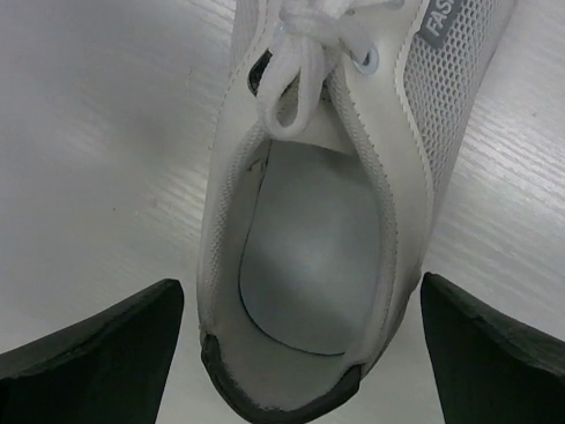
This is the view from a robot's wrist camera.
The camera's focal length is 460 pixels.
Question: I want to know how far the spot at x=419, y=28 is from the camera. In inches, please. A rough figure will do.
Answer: Looks like 5 inches.

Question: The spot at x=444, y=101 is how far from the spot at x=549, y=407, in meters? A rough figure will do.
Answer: My estimate is 0.09 meters.

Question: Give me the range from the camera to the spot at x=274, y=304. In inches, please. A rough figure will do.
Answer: Its depth is about 8 inches.

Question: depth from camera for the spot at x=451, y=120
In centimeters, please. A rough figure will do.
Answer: 13 centimeters from the camera.

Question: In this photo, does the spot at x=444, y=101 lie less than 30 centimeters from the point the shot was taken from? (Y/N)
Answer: Y.

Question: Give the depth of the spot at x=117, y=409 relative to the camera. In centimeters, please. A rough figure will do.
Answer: I'd estimate 10 centimeters.

